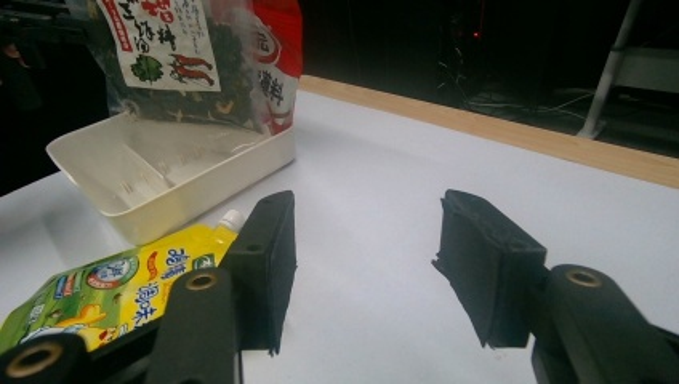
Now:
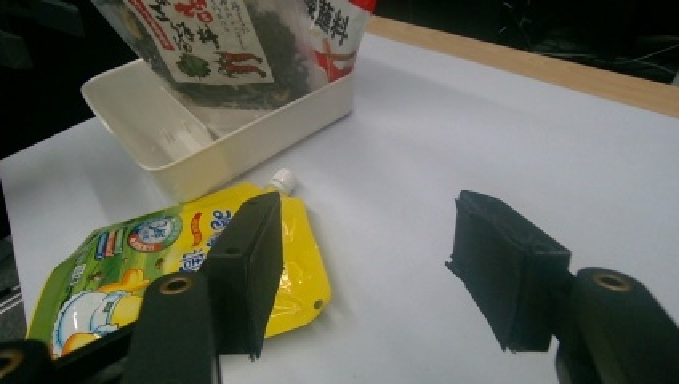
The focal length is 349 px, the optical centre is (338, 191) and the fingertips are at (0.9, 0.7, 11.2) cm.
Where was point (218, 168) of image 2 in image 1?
[174, 213]
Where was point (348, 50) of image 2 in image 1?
[285, 109]
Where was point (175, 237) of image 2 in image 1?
[132, 274]
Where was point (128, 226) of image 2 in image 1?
[87, 268]
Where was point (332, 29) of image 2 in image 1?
[270, 93]
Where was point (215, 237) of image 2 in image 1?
[169, 271]
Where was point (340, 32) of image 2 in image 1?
[277, 96]
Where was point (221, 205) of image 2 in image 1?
[176, 244]
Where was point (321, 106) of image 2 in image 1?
[265, 155]
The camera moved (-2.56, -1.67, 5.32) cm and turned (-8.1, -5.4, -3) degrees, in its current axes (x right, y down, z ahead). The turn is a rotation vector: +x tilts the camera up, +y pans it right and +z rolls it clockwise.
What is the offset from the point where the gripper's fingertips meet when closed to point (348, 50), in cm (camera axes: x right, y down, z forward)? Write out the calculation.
In image 1: (285, 109)
Lens distortion: small
With the camera's turn undone = (285, 109) rotated by (8.1, 5.4, 3) degrees = (323, 54)
Shift in x = 323 − 348 = -25 px
Pixels from centre = 323 − 338 = -15 px
Depth = (focal length × move right − pixels from centre × move ahead) ÷ shift = (349 × (-2.56) − (-15) × 5.32) ÷ (-25) = (-893.44 − (-79.8)) ÷ (-25) = -813.64 ÷ (-25) = 32.5 cm
Right of the camera = (x − centre x) × depth ÷ focal length = (348 − 338) × 32.5 ÷ 349 = 0.9 cm
Down from the camera = (y − centre y) × depth ÷ focal length = (50 − 191) × 32.5 ÷ 349 = -13.1 cm
Offset = (right, down, depth) − fingertips = (0.9, -13.1, 32.5) − (0.9, 0.7, 11.2) = (0.0, -13.8, 21.3) cm
Between the fingers? no
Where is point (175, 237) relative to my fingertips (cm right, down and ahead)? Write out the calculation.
In image 1: (132, 274)
Lens distortion: small
With the camera's turn undone = (132, 274) rotated by (8.1, 5.4, 3) degrees = (175, 211)
Shift in y = 211 − 237 = -26 px
Pixels from centre = 211 − 191 = 20 px
Depth = (focal length × move down − pixels from centre × move ahead) ÷ shift = (349 × (-1.67) − 20 × 5.32) ÷ (-26) = (-582.83 − 106.4) ÷ (-26) = -689.23 ÷ (-26) = 26.5 cm
Right of the camera = (x − centre x) × depth ÷ focal length = (175 − 338) × 26.5 ÷ 349 = -12.4 cm
Down from the camera = (y − centre y) × depth ÷ focal length = (237 − 191) × 26.5 ÷ 349 = 3.5 cm
Offset = (right, down, depth) − fingertips = (-12.4, 3.5, 26.5) − (0.9, 0.7, 11.2) = (-13.3, 2.8, 15.3) cm
Between the fingers? no
